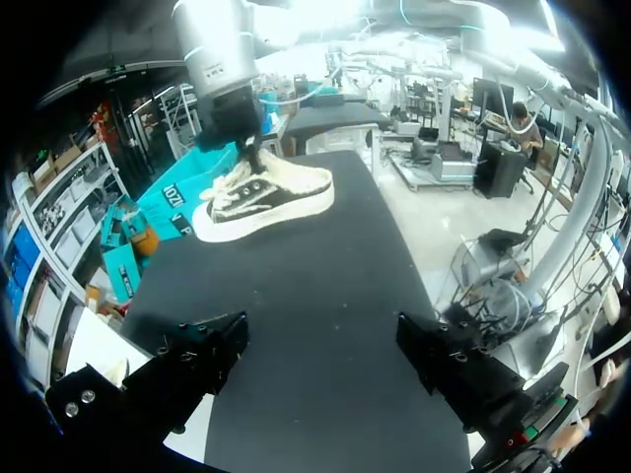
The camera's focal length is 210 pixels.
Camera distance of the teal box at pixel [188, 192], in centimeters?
42.2 cm
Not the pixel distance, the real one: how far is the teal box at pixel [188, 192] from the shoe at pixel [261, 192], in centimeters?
26.9 cm
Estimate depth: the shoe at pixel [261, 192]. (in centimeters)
29.7 cm
